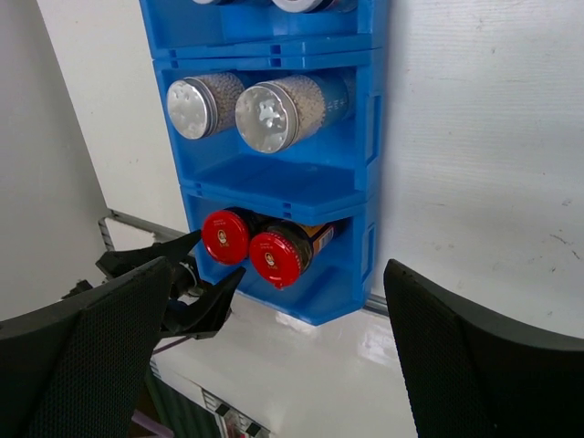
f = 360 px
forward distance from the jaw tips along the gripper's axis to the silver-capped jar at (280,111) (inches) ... 6.6
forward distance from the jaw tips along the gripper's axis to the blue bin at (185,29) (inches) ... 13.7
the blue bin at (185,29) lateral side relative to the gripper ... left
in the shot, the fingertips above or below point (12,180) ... below
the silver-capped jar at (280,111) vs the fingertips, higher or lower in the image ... higher
